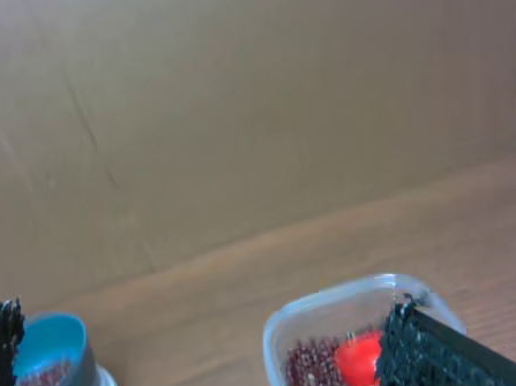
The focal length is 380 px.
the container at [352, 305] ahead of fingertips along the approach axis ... 21.4 cm
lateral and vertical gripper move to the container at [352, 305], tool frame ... right by 14.4 cm and down by 19.0 cm
